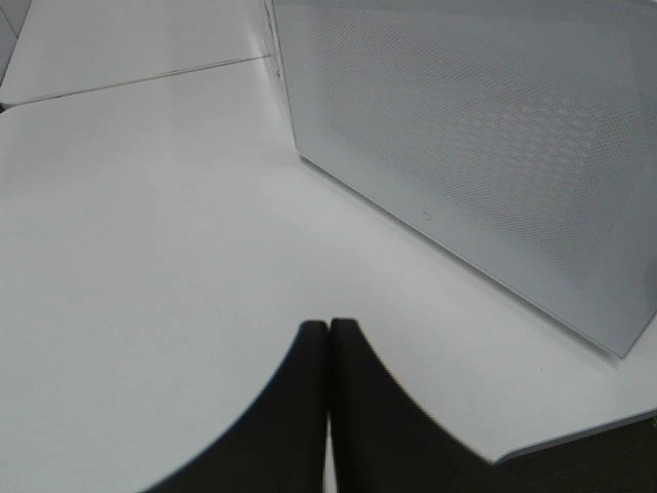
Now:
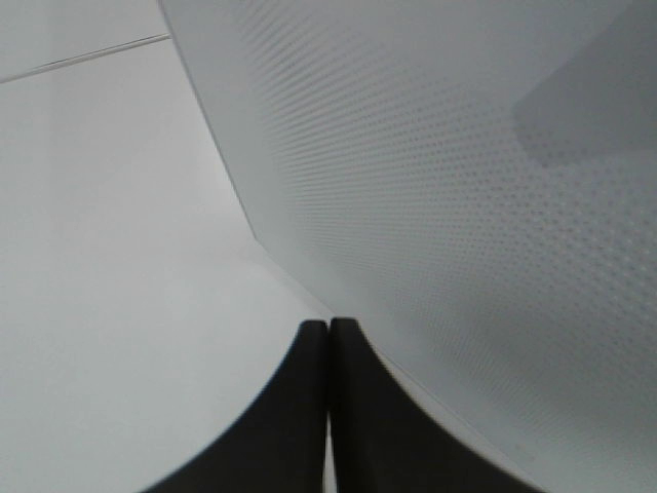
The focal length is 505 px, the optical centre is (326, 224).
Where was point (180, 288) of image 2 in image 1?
[251, 174]
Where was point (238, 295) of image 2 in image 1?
[285, 177]
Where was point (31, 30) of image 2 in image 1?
[157, 52]
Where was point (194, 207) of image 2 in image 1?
[260, 138]
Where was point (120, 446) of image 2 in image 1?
[219, 237]
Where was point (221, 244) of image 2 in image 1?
[276, 155]
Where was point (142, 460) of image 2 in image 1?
[231, 243]
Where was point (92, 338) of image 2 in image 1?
[202, 195]
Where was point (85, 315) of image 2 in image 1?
[197, 185]
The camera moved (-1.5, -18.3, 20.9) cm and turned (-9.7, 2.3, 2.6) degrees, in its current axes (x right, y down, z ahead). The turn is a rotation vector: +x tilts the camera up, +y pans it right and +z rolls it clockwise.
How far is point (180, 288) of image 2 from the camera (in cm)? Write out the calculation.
Match in image 1: (251, 174)
Lens distortion: small
Without the rotation = (251, 174) rotated by (9.7, -2.3, -2.6) degrees = (223, 89)
Parallax in y = 89 - 288 = -199 px
Pixels from centre = 89 - 224 = -135 px
Depth = (focal length × move down - pixels from centre × move ahead) / parallax = (505 × (-18.3) - (-135) × 20.9) / (-199) = (-9241.5 - (-2821.5)) / (-199) = -6420 / (-199) = 32.3 cm
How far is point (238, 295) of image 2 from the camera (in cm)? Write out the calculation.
Match in image 1: (285, 177)
Lens distortion: small
Without the rotation = (285, 177) rotated by (9.7, -2.3, -2.6) degrees = (259, 91)
Parallax in y = 91 - 295 = -204 px
Pixels from centre = 91 - 224 = -133 px
Depth = (focal length × move down - pixels from centre × move ahead) / parallax = (505 × (-18.3) - (-133) × 20.9) / (-204) = (-9241.5 - (-2779.7)) / (-204) = -6461.8 / (-204) = 31.7 cm
